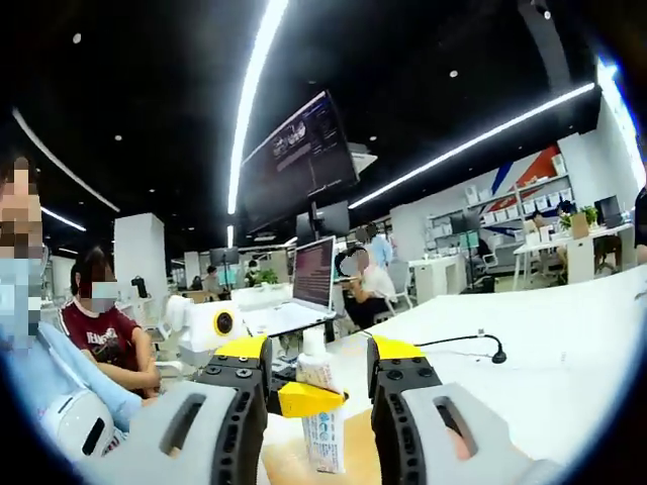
[request] Farther one, point (x=362, y=381) or point (x=218, y=173)?
[reply] point (x=218, y=173)
[request] How far is point (x=144, y=252) away from point (x=234, y=177)? No need to be exact. Spell it out.
[reply] two hundred forty-three centimetres
[request] Camera distance of point (x=213, y=117)? No need to be exact. Spell it out.
[reply] one hundred ninety-three centimetres
[request] Could you estimate how far point (x=336, y=142) is from the camera? No need to be exact. Spell it out.
[reply] fifty-nine centimetres
[request] Work out how far point (x=252, y=64) is from the camera's viewpoint. No need to be exact. Spell it out.
[reply] one hundred fifteen centimetres
